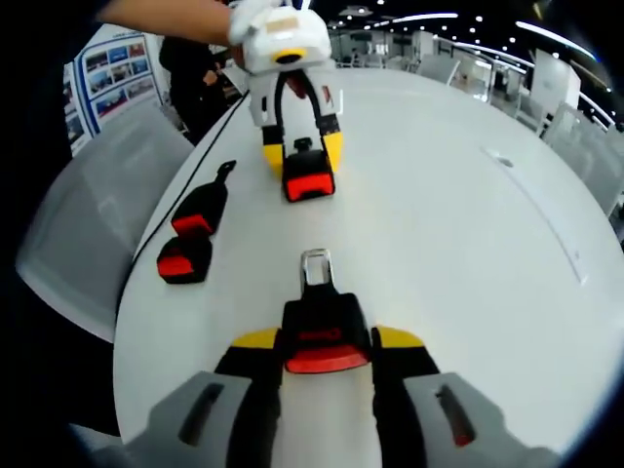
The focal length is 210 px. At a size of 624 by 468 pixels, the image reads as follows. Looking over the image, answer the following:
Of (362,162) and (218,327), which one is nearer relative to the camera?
(218,327)

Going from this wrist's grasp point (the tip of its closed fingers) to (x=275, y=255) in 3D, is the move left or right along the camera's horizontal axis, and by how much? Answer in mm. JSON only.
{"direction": "left", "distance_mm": 42}

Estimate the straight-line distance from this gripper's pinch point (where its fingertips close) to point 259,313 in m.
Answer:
0.051

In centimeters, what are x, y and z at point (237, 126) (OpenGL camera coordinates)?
(-19.8, 27.1, -41.2)

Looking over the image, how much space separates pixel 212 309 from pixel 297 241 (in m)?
0.094

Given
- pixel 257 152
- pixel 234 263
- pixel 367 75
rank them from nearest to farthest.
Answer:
pixel 234 263 < pixel 257 152 < pixel 367 75

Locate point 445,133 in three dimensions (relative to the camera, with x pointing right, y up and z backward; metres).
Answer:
(0.242, 0.206, -0.306)

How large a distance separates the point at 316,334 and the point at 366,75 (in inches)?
47.16

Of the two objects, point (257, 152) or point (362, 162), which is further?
point (257, 152)

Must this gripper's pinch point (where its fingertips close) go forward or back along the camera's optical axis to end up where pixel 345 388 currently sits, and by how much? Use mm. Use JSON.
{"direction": "back", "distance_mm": 22}

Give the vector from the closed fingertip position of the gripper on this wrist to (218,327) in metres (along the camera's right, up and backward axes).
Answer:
(-0.082, -0.005, -0.009)

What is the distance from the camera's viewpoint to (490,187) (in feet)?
0.661

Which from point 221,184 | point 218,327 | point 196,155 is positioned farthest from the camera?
point 196,155

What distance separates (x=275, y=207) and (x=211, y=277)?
9.6 cm

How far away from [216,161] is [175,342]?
0.945 ft

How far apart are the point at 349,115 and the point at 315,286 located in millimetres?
374

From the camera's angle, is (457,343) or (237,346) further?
(457,343)

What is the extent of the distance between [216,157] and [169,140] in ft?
0.491

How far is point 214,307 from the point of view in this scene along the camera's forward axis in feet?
0.475

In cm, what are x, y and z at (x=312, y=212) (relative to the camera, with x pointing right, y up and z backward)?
(-0.7, 2.7, -19.8)

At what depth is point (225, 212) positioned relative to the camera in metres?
0.214

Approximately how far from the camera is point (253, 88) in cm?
16.1

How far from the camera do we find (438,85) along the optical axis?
0.756 meters

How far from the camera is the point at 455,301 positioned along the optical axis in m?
0.127

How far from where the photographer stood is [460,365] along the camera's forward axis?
9.7cm

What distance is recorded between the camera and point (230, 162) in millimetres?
282

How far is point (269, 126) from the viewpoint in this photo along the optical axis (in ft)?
0.614
